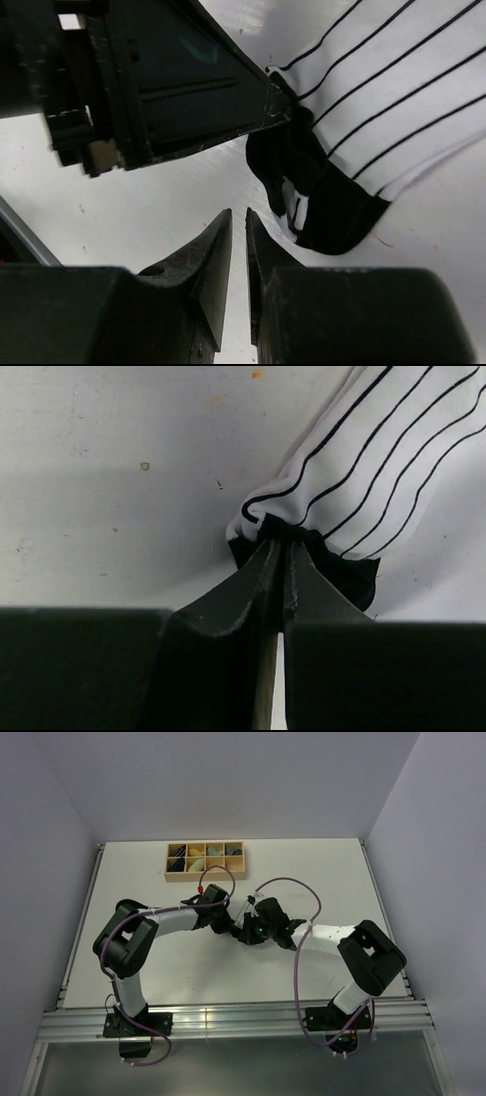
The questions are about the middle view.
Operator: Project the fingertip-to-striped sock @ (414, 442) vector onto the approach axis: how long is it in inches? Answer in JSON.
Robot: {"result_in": 1.7}
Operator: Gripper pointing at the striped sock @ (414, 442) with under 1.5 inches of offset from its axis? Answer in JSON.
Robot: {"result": false}
